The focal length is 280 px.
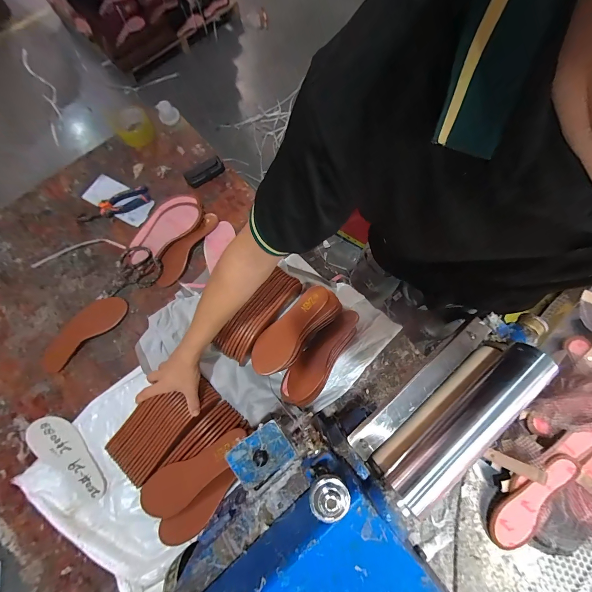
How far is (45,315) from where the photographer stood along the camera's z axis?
71.0cm

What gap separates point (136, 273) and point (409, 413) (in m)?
0.678

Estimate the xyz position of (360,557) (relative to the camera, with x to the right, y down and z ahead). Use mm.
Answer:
(67, 269, 291)

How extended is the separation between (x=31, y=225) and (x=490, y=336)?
1.121m

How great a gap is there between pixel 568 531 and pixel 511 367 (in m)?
0.510

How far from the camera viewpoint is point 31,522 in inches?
23.61

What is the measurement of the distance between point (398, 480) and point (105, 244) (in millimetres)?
838

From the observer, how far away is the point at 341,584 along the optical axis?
288 mm

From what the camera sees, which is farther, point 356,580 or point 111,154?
point 111,154

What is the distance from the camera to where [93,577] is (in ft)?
1.873

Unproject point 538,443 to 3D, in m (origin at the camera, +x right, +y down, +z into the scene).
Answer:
(0.511, 0.311, 0.594)

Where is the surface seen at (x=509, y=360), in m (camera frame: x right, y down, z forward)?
(0.270, 0.081, 0.356)

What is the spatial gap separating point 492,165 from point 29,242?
40.72 inches

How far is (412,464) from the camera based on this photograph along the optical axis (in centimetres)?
33.2

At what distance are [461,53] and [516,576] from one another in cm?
90.1

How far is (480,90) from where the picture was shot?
162 millimetres

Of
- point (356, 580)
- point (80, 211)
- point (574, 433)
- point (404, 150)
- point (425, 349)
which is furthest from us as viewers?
point (425, 349)

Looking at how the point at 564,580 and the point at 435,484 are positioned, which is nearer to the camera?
the point at 435,484

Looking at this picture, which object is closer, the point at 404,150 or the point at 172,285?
the point at 404,150

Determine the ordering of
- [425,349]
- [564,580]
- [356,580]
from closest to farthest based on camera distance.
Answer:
[356,580]
[564,580]
[425,349]

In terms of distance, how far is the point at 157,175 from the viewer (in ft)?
2.614

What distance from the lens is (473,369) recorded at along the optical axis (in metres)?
0.400

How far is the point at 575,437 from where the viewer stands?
0.551 meters
